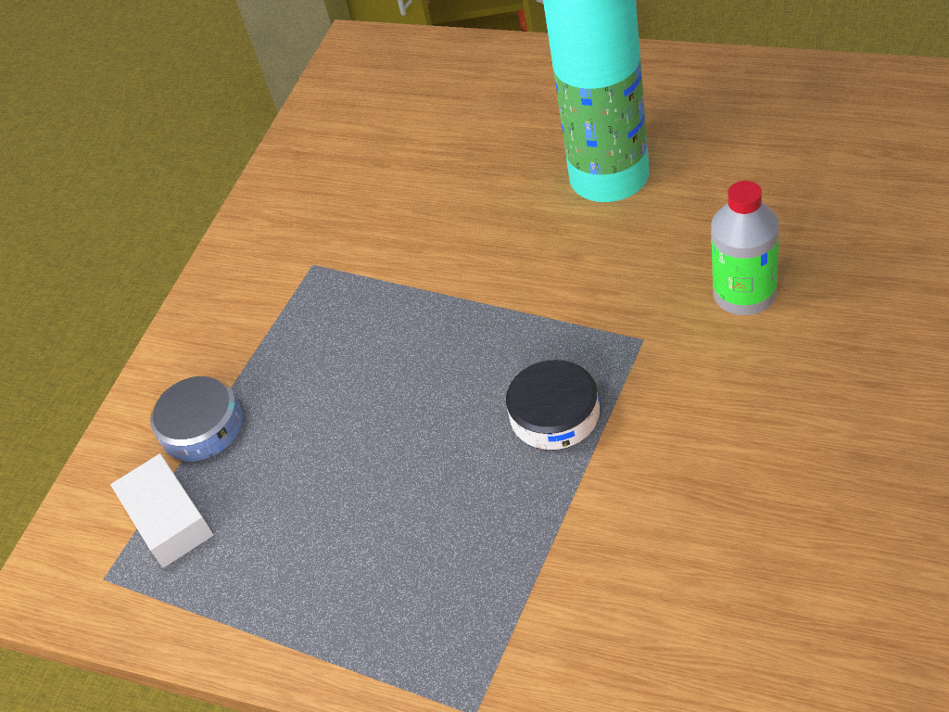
From this vantage point, how far off is the bottle at pixel x=744, y=251? 115 cm
Depth estimate for the can at pixel x=552, y=404, please. 114 cm
Depth of the box at pixel x=161, y=510 from the viewer? 114 cm
how far is the can at pixel x=552, y=404 from the bottle at pixel x=744, y=251 in real life 23 cm
How far is the box at pixel x=161, y=510 located from the spot at pixel x=375, y=560? 21 cm
Need to know the nearer one: the spot at pixel x=620, y=191 or the spot at pixel x=531, y=422. The spot at pixel x=531, y=422
Need to know the nearer one: the spot at pixel x=592, y=83 or the spot at pixel x=100, y=393. The spot at pixel x=592, y=83
Depth reading at the spot at pixel x=720, y=258? 117 cm
